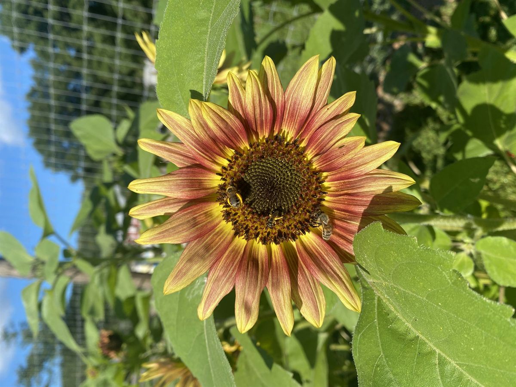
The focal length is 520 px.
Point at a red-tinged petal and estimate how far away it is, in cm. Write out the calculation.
Pixel: (249, 284)
Endpoints: (241, 331), (257, 242)
Size in the image = √((257 - 241)² + (331 - 242)²) = 90 px
Physical size ≈ 4.4 cm
Distance from the camera = focal length · physical size / size in the image = 520 · 4.4 / 90 = 25.4 cm
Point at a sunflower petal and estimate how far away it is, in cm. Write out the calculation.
Pixel: (373, 203)
Endpoints: (324, 204), (420, 202)
Size in the image = √((420 - 324)² + (204 - 202)²) = 96 px
Physical size ≈ 4.5 cm
Distance from the camera = focal length · physical size / size in the image = 520 · 4.5 / 96 = 24.4 cm
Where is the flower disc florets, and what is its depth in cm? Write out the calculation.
Pixel: (271, 191)
Endpoints: (263, 141), (278, 243)
Size in the image = √((278 - 263)² + (243 - 141)²) = 103 px
Physical size ≈ 5.6 cm
Distance from the camera = focal length · physical size / size in the image = 520 · 5.6 / 103 = 28.3 cm
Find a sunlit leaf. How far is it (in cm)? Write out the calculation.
Pixel: (38, 207)
Endpoints: (30, 167), (46, 235)
Size in the image = √((46 - 30)² + (235 - 167)²) = 70 px
Physical size ≈ 6.4 cm
Distance from the camera = focal length · physical size / size in the image = 520 · 6.4 / 70 = 47.5 cm
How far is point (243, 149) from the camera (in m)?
0.28
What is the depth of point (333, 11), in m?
0.33
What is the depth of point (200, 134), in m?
0.25
